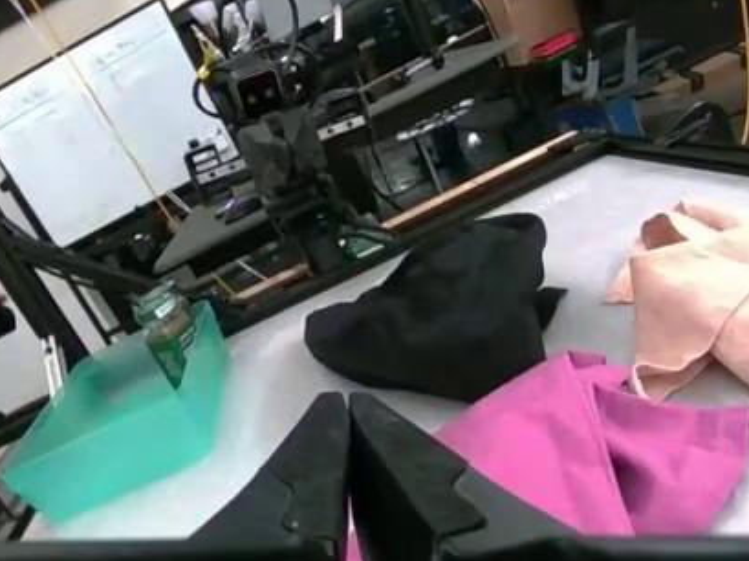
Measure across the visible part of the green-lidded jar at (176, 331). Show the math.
True size ≈ 5.2 cm
Opposite edges: (149, 344), (194, 324)
Size in the image = √((194 − 149)² + (344 − 324)²) = 49 px
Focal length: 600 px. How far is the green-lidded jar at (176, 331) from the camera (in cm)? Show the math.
Depth = focal length × true size / size in the image = 600 × 5.2 / 49 = 63.7 cm
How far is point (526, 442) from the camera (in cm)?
29.7
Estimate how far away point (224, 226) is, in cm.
119.1
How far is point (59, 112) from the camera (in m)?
2.99
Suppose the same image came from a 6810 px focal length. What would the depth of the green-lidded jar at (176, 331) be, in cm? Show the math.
Depth = focal length × true size / size in the image = 6810 × 5.2 / 49 = 722.7 cm
